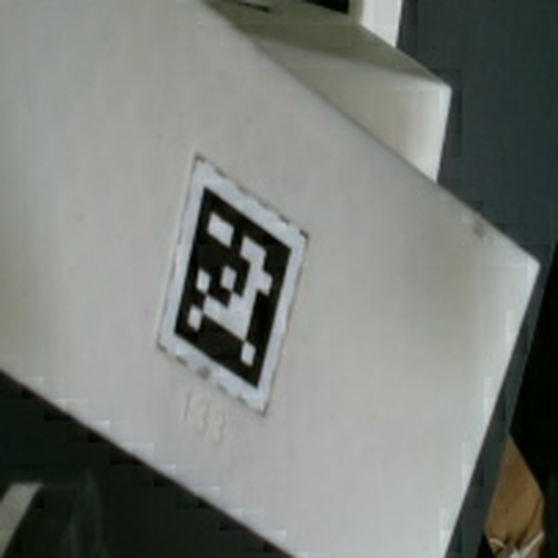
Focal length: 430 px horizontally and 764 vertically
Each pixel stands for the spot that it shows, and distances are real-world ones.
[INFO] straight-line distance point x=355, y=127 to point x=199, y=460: 5.4 cm
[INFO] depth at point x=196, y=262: 9.2 cm
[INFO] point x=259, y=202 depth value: 9.0 cm
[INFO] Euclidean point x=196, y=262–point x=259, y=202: 1.5 cm
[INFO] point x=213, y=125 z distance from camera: 8.8 cm
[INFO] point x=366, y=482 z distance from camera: 9.9 cm
